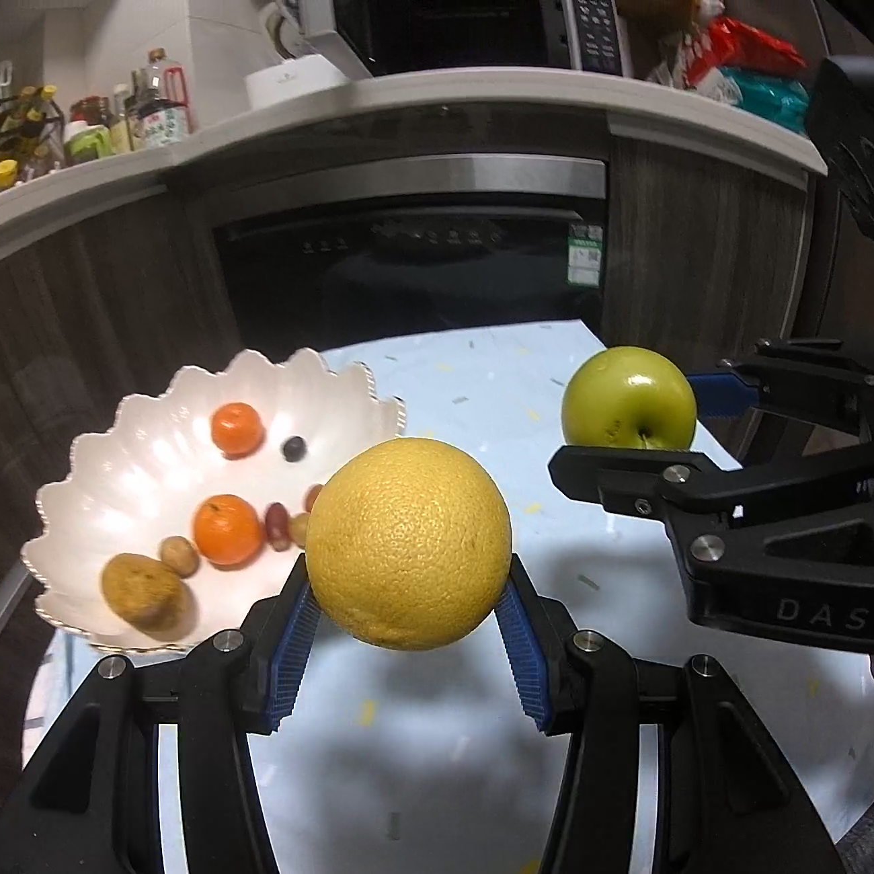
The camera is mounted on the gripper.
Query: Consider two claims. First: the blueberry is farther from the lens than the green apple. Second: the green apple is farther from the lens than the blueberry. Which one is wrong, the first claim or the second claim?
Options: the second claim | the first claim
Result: the second claim
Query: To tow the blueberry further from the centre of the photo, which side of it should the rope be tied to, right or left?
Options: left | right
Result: left
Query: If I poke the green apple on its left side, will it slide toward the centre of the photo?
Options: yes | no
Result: no
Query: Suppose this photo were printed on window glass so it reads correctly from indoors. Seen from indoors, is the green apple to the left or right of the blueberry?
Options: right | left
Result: right
